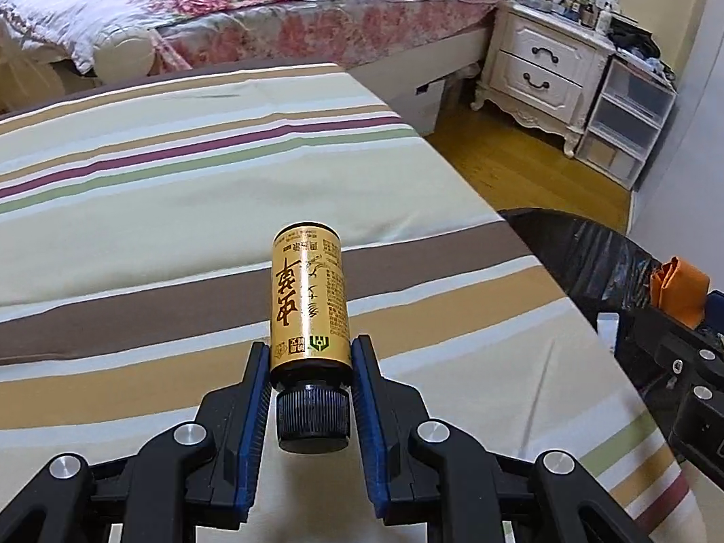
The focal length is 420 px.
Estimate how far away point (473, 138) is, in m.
1.58
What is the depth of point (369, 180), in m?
0.25
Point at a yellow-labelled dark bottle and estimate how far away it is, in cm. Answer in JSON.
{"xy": [310, 327], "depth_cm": 11.2}
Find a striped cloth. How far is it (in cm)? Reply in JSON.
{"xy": [53, 287], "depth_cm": 18.1}
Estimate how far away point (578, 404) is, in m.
0.15
